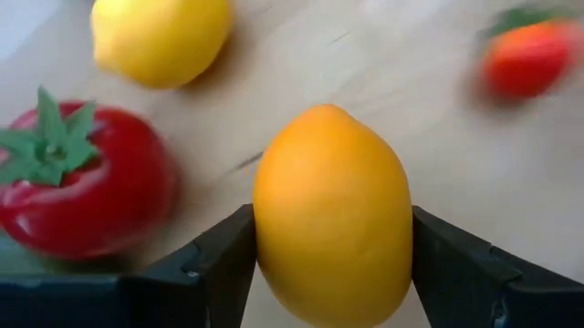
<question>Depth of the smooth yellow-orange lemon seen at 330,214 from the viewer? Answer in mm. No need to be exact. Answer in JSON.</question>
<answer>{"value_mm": 88}</answer>
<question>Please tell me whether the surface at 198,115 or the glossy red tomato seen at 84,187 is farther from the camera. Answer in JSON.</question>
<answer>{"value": "surface at 198,115"}</answer>
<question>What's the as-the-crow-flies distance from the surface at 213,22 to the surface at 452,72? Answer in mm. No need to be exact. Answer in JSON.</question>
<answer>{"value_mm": 119}</answer>
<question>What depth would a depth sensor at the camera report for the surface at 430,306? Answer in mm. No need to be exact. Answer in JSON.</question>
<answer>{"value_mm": 81}</answer>
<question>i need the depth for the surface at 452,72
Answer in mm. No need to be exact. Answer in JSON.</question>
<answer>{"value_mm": 149}</answer>
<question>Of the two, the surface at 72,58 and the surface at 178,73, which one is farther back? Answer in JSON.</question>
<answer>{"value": "surface at 72,58"}</answer>
